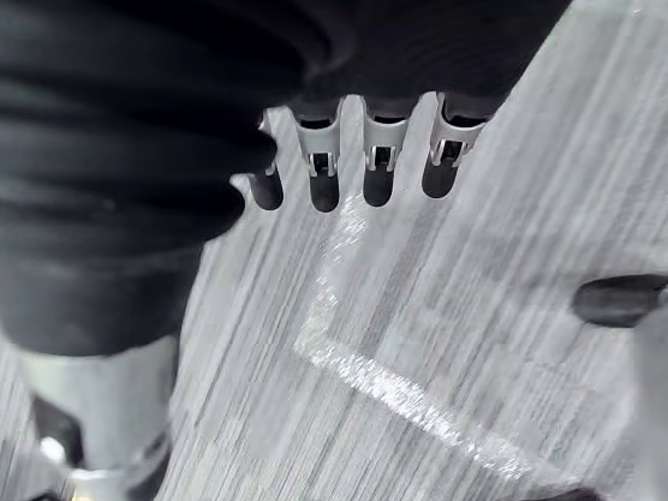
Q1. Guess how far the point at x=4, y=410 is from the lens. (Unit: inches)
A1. 40.4

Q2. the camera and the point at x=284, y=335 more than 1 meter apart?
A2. no

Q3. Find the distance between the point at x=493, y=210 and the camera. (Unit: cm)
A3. 51.4

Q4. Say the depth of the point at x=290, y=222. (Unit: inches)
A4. 24.3

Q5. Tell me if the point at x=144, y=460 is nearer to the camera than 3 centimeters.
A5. no

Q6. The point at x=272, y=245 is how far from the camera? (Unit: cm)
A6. 63.2

